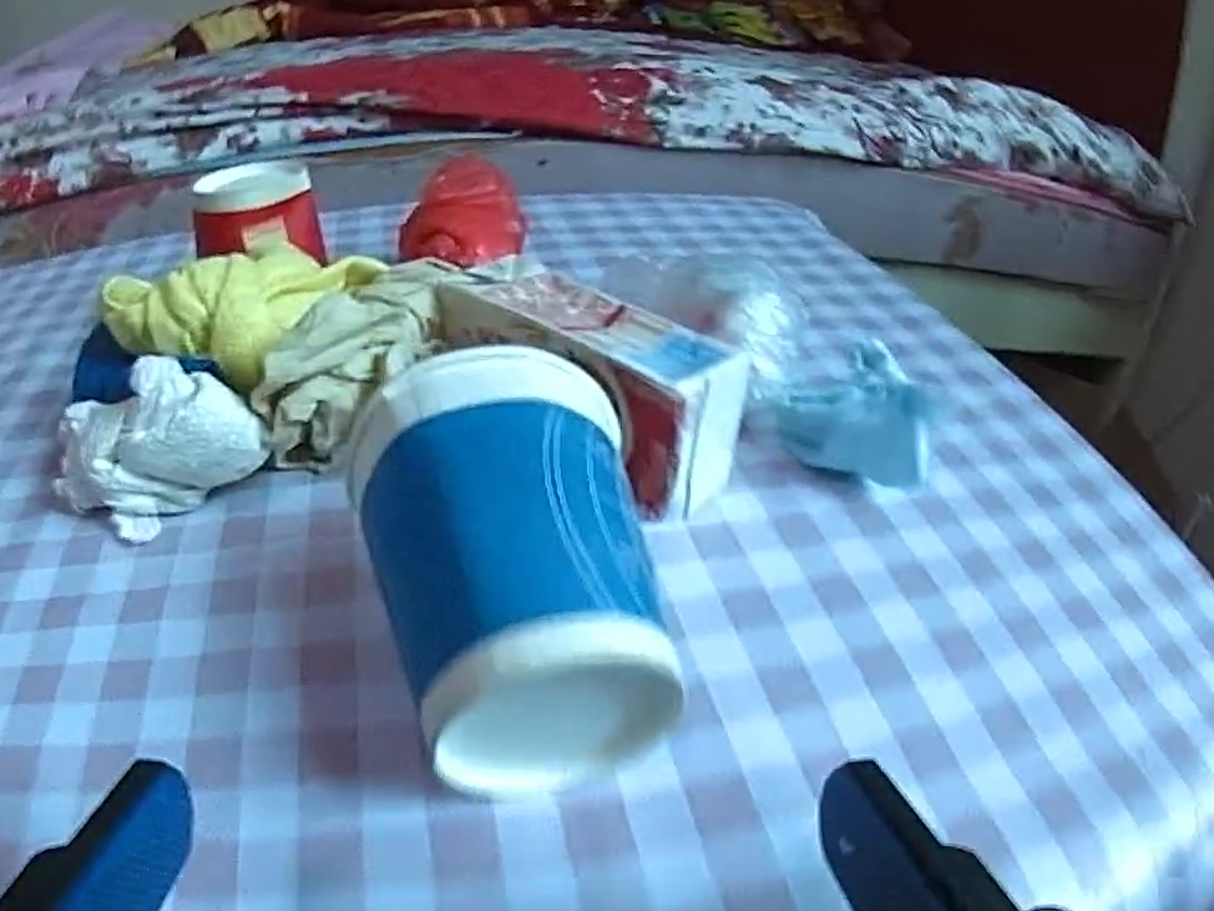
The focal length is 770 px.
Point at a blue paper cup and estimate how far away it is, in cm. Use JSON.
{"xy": [517, 550], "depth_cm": 14.2}
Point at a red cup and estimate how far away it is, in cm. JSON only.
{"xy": [258, 211], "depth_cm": 28.3}
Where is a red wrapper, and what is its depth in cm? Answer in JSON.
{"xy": [464, 223], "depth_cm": 30.6}
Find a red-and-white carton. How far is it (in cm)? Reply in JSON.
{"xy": [636, 381], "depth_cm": 20.8}
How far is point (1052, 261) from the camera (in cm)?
65.9
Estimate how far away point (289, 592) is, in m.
0.214
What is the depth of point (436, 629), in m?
0.141
